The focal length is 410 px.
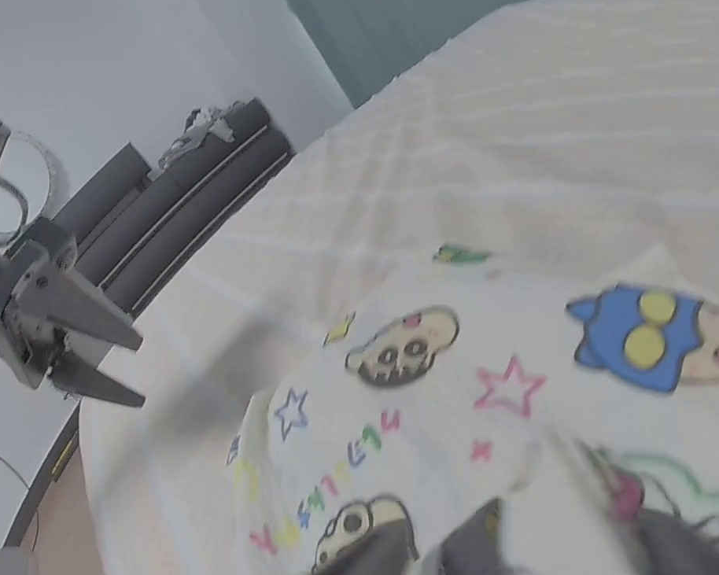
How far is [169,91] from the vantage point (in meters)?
2.175

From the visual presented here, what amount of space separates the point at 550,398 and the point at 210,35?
7.917 ft

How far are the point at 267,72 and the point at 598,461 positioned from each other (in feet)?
7.905

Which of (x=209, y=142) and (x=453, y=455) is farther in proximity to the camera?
(x=209, y=142)

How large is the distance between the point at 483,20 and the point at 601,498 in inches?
52.34

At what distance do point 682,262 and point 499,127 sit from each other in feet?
0.877

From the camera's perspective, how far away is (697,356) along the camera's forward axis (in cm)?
8.2

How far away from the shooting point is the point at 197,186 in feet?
6.739

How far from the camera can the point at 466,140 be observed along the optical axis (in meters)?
0.385

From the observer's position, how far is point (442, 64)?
77.7 centimetres

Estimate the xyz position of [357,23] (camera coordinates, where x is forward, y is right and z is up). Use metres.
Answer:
(1.871, -0.088, 1.275)

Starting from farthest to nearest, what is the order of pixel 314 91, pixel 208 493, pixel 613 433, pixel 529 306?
pixel 314 91 > pixel 208 493 > pixel 529 306 > pixel 613 433

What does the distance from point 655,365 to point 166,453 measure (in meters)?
0.345

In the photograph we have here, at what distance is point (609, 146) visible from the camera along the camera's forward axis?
0.791 feet

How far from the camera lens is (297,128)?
89.53 inches

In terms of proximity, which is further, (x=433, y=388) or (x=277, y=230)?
(x=277, y=230)

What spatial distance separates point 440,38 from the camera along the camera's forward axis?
63.92 inches

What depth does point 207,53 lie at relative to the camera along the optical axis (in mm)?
2085

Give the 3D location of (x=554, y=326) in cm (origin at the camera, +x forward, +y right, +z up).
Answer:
(12.2, 6.3, -1.3)

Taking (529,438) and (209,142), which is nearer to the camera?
(529,438)

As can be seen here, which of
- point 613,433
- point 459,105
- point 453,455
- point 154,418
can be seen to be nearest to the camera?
point 613,433

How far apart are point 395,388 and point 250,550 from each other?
90mm

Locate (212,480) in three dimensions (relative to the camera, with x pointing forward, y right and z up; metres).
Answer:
(0.251, -0.099, -0.117)
